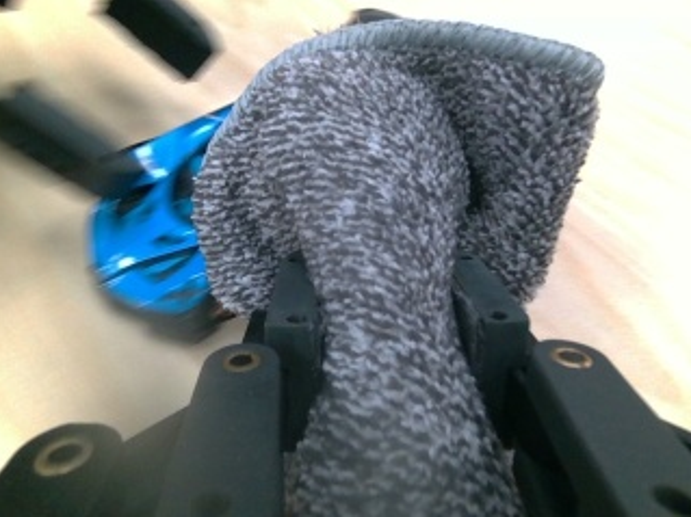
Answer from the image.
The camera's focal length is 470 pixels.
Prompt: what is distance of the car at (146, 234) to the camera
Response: 147 mm

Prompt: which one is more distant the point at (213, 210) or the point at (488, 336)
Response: the point at (213, 210)

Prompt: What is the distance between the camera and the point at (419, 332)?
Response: 72 mm

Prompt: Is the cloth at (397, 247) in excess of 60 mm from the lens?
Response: yes

